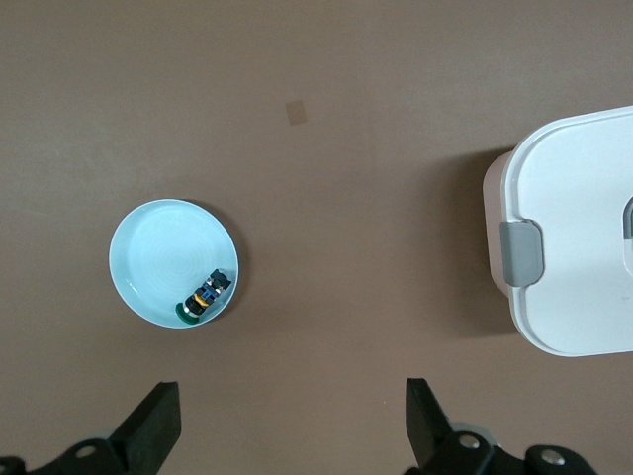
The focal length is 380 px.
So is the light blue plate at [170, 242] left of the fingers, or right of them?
left
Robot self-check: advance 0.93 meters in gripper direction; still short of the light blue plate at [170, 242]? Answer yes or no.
no
